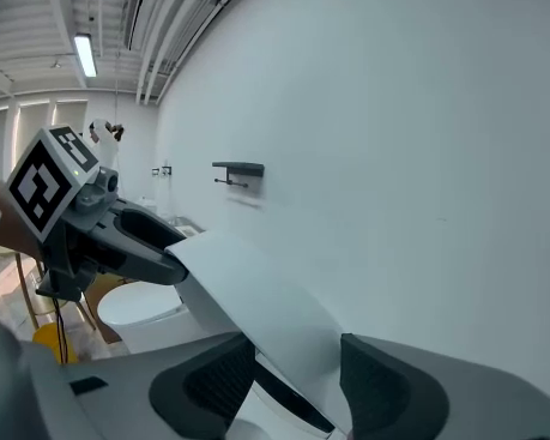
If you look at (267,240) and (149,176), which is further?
(149,176)

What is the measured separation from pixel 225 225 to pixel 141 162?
13.130 ft

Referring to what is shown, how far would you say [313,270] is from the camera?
1.820 feet

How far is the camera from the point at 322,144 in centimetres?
52.2

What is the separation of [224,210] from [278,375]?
82.6 centimetres

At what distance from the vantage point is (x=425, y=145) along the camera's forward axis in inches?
12.23

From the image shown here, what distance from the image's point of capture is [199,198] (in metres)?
1.312

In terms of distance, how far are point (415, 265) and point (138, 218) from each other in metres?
0.506

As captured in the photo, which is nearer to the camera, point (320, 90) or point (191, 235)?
point (320, 90)

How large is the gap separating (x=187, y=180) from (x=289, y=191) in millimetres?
1252

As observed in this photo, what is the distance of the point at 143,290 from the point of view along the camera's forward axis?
858mm

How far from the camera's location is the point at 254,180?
782 mm

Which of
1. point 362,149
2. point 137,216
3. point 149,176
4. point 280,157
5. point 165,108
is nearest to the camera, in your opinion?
point 137,216

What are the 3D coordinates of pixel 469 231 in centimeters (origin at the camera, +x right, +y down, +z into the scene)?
(38.3, 0.8, 24.4)

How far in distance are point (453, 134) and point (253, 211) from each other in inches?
28.20

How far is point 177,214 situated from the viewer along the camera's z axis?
1.881 metres

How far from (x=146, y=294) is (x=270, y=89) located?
1.140 metres

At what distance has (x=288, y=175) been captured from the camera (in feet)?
2.074

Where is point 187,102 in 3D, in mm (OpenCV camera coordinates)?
(-884, -1181, 1645)

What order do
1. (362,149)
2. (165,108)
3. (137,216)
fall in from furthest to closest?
(165,108)
(362,149)
(137,216)

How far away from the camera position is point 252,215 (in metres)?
0.804

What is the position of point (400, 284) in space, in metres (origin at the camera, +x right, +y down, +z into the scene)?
(0.298, 0.148, 0.349)
